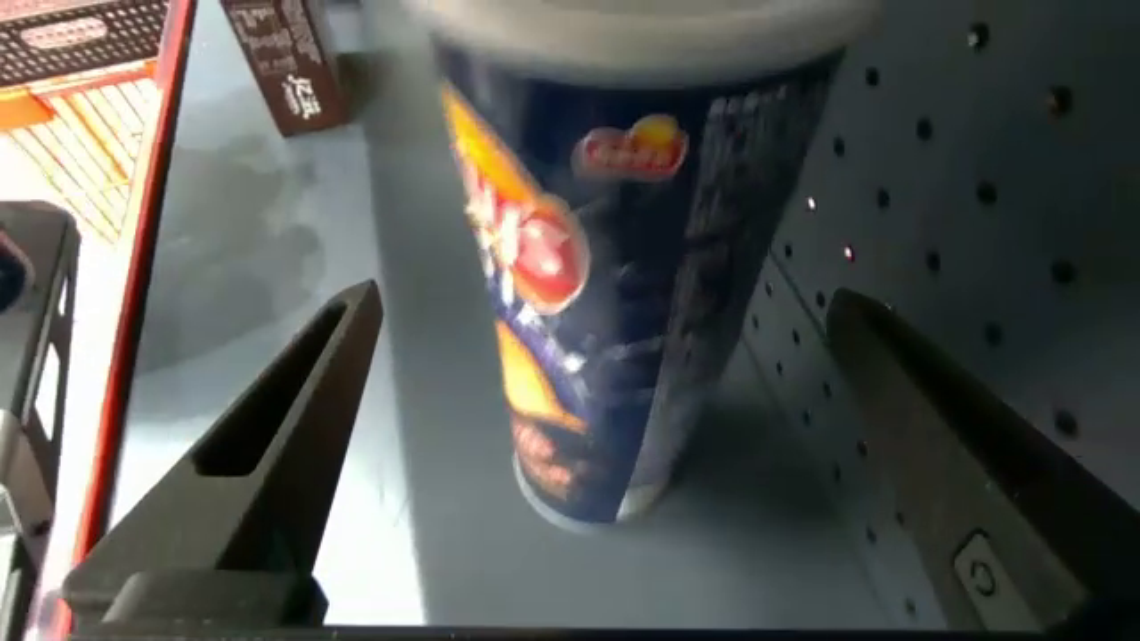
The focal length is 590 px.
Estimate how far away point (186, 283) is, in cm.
31.1
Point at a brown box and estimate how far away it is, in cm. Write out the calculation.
Position in the image: (278, 25)
Endpoints: (252, 69), (328, 50)
Size in pixels = sqrt((328 - 252)**2 + (69 - 50)**2) = 78 px
Actual size ~ 4.6 cm
Distance = focal length * actual size / size in pixels = 590 * 4.6 / 78 = 34.8 cm
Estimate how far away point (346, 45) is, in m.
0.446
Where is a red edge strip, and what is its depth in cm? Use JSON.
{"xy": [104, 460], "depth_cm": 25.4}
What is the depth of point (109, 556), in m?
0.065
